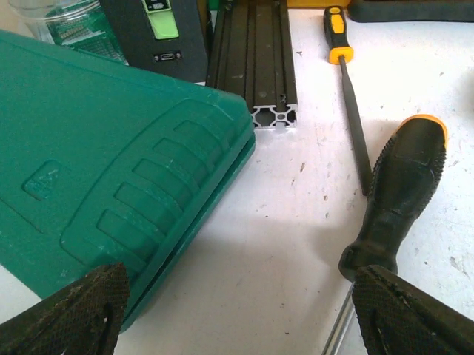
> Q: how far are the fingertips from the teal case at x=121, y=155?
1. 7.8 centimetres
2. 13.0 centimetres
1
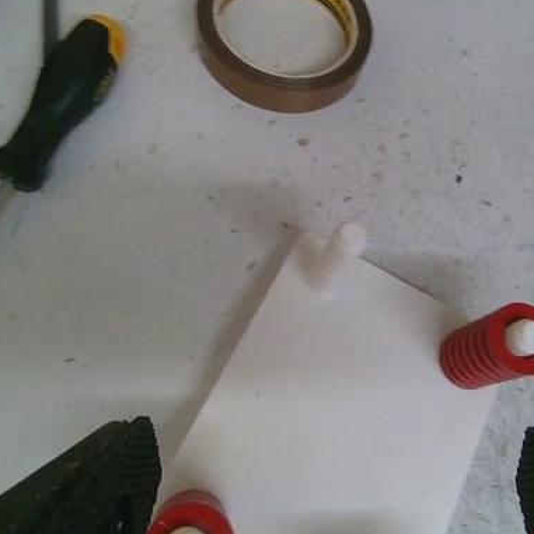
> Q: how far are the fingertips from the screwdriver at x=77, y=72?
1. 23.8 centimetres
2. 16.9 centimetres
1
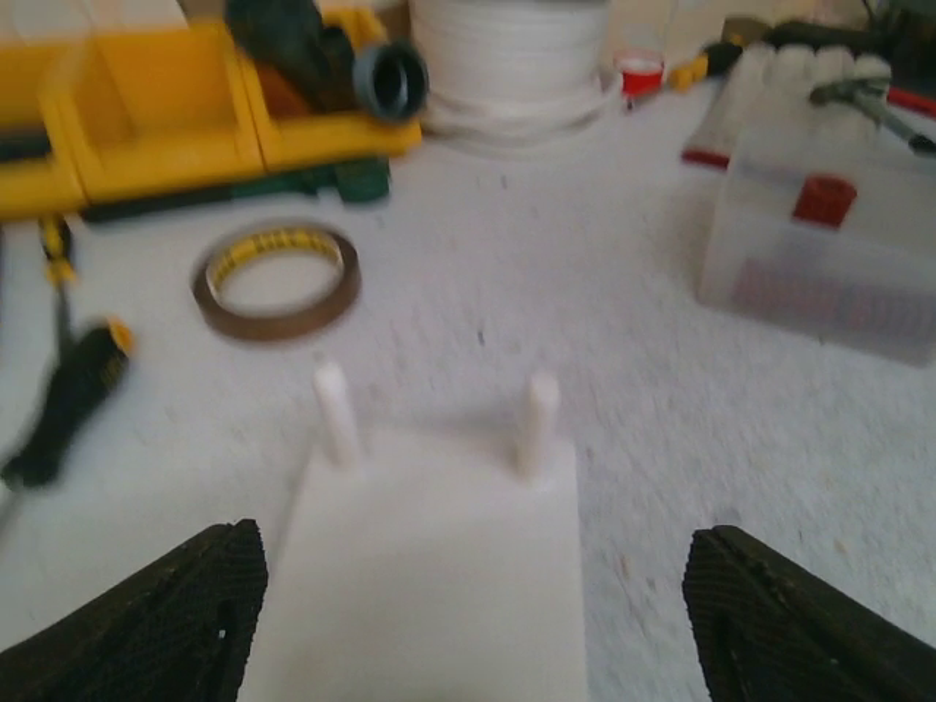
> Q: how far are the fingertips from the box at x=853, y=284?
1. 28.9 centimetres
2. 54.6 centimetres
1
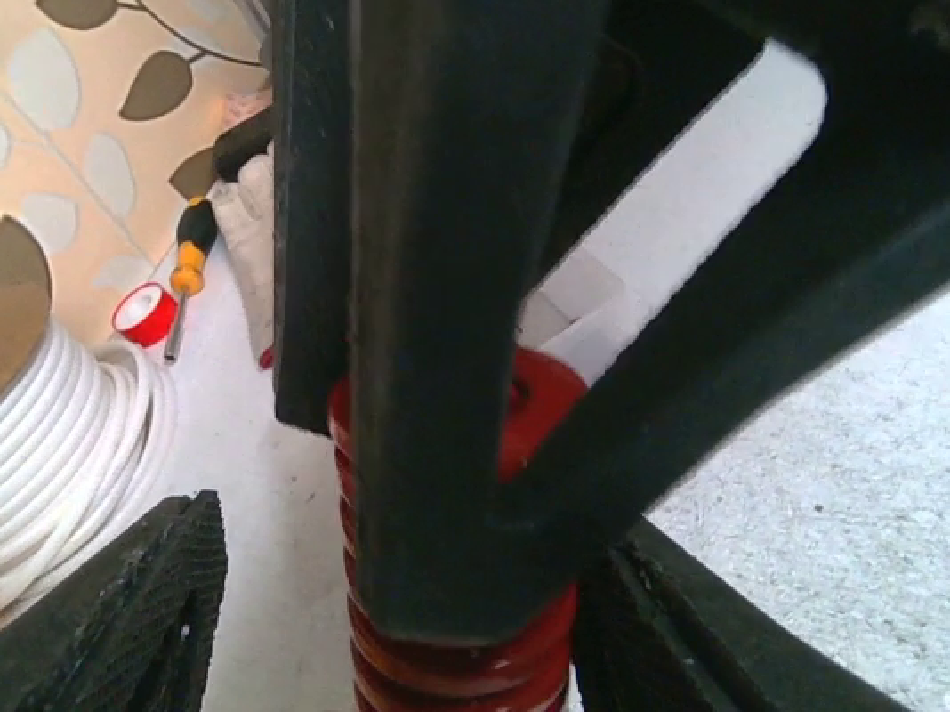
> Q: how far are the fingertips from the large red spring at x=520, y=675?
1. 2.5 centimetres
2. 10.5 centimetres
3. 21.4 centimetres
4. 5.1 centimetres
1
